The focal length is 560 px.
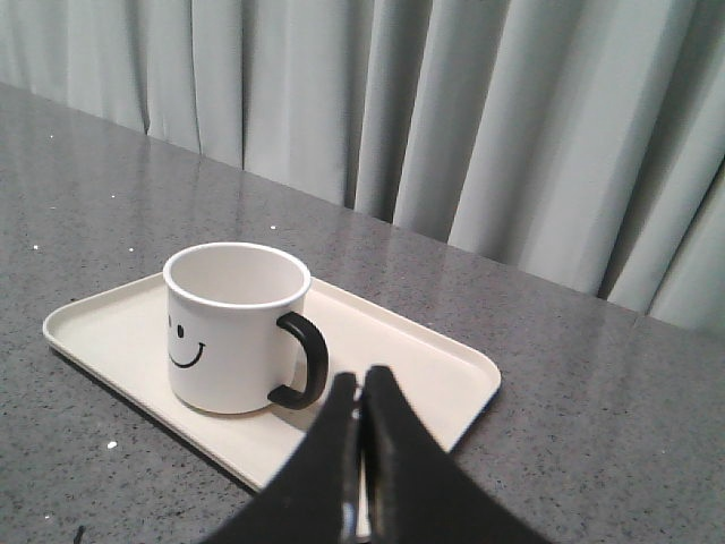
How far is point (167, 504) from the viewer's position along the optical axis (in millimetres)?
301

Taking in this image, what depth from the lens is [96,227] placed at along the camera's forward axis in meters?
0.60

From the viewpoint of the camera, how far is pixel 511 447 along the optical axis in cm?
38.0

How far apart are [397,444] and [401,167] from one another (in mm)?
697

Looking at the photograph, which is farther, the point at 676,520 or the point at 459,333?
the point at 459,333

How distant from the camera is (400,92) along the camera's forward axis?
2.349ft

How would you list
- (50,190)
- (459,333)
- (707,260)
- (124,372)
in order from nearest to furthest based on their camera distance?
(124,372)
(459,333)
(707,260)
(50,190)

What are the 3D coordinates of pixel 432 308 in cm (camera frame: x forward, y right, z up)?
(54.4, 7.1, -4.9)

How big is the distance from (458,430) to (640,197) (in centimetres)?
36.5

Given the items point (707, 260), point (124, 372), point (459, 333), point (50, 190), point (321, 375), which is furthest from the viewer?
point (50, 190)

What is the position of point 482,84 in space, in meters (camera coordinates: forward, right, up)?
(0.656, 0.144, 0.204)

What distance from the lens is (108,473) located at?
0.32 m

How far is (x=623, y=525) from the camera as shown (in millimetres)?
334

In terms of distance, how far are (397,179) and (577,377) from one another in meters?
0.39

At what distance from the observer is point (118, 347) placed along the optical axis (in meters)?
0.41

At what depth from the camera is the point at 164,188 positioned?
73.2cm

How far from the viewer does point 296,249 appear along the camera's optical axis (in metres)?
0.62

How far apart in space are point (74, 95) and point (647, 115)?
950 mm

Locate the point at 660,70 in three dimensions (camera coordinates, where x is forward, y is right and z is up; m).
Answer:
(0.537, 0.288, 0.179)

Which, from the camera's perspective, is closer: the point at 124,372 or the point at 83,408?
the point at 83,408

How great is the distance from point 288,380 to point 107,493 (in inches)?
4.81

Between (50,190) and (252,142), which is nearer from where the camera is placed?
(50,190)

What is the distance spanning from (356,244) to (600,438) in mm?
345
